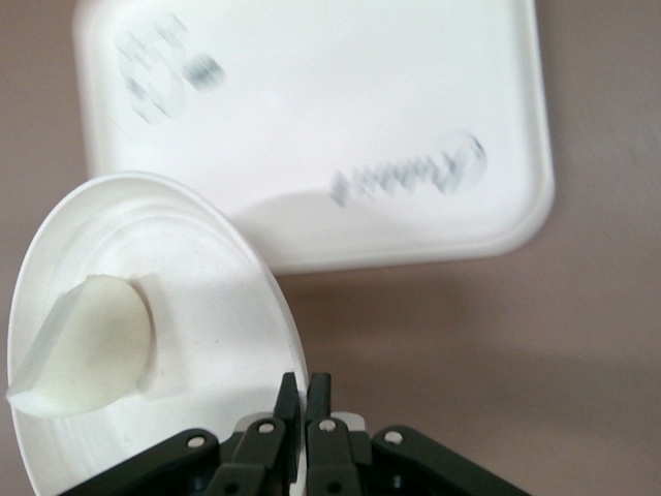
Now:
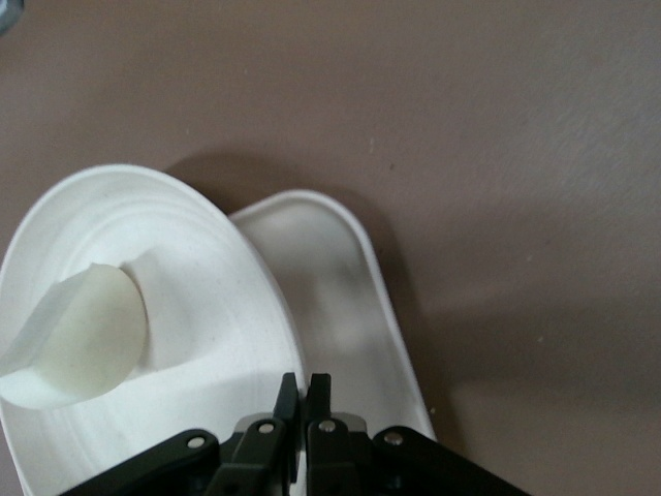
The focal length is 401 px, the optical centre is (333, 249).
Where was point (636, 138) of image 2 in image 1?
out of view
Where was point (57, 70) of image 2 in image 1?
out of view
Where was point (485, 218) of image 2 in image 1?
out of view
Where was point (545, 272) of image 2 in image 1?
out of view
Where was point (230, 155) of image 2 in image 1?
out of view
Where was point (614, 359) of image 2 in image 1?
out of view
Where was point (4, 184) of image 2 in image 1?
out of view
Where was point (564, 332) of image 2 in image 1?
out of view
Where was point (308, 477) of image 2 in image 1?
on the gripper
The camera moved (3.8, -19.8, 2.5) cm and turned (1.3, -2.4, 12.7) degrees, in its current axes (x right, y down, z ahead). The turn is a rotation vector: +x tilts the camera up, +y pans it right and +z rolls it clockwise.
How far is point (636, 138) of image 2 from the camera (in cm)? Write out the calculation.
Match in image 1: out of view, so can't triangulate
Depth ≈ 13.6 cm
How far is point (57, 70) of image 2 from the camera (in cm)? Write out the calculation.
Match in image 1: out of view, so can't triangulate
Depth ≈ 25.0 cm
